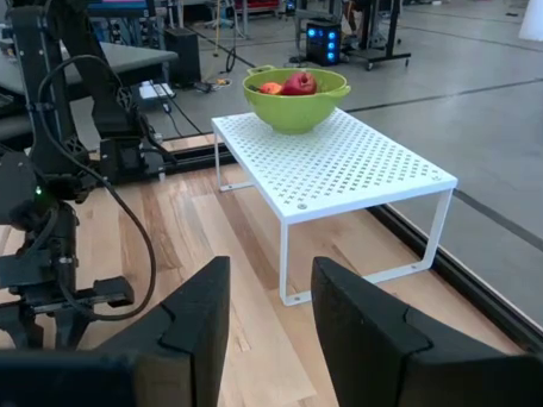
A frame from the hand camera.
[request] Of the surface at (x=278, y=329) and the surface at (x=310, y=236), which lies nearer to the camera?
[reply] The surface at (x=278, y=329) is nearer.
[request] From this vantage point, how far off is the surface at (x=223, y=38) (millimetres)?
[reply] Close to 5435 mm.
[request] Report the point-to-point distance between the surface at (x=389, y=267) and the surface at (x=310, y=236). (Unit: millimetres)
[reply] About 123 mm.
[request] From the camera, how far is the surface at (x=360, y=136) (millimetres)?
[reply] Maybe 580 mm.
[request] Estimate depth: the surface at (x=274, y=91). (Unit: millimetres)
[reply] It's about 574 mm away.
[request] Give me the range from the camera to the surface at (x=359, y=123). (Unit: millimetres)
[reply] Around 620 mm.
